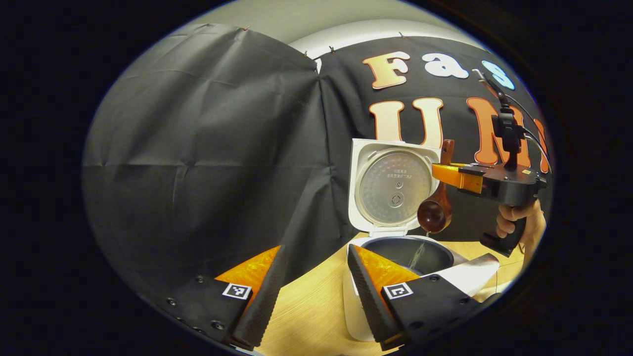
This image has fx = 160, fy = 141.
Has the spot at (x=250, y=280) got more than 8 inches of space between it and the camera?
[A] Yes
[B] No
[B] No
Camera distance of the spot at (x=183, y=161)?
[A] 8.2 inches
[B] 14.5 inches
[B] 14.5 inches
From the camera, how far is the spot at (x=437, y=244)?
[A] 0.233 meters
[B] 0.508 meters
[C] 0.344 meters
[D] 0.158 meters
[A] 0.233 meters
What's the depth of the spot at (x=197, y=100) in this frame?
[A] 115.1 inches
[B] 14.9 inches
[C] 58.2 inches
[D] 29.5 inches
[B] 14.9 inches
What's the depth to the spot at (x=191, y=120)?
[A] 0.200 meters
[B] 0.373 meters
[B] 0.373 meters
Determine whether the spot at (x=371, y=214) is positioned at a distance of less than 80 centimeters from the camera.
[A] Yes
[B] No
[A] Yes
